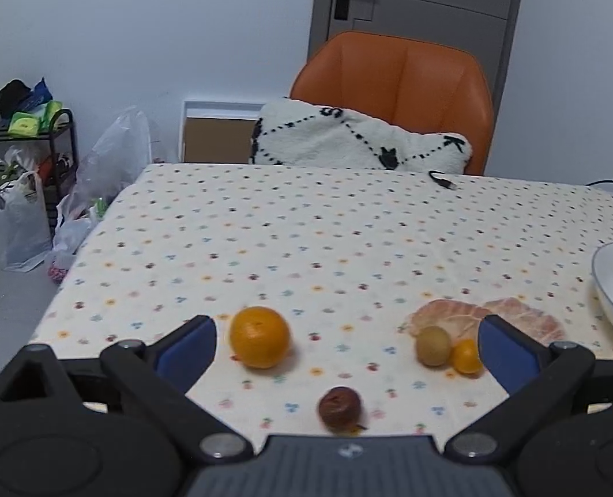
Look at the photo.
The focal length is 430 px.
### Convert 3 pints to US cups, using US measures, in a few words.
6 US cups

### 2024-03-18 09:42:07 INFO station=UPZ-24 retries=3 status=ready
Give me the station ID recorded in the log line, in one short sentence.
The station ID is UPZ-24.

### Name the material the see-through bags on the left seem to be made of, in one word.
Plastic

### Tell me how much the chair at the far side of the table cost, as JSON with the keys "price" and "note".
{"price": null, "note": "The price can't be told from the photo."}

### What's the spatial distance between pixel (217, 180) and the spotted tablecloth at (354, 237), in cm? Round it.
19

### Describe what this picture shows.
A gripper reaches over a table with a dotted white cover holding several small round items and flat pinkish pieces, with an orange-brown chair behind it and bags and a rack off to the left.

